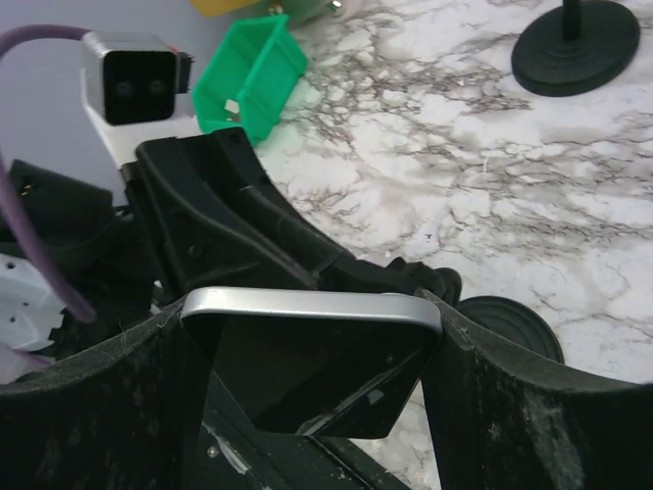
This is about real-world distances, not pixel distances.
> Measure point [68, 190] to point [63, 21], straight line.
50.6 centimetres.
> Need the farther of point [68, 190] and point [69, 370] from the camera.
Point [68, 190].
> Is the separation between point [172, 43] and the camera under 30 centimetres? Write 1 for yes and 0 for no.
0
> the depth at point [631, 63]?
37.7 centimetres.
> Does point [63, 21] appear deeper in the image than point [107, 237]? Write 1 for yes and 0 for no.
1
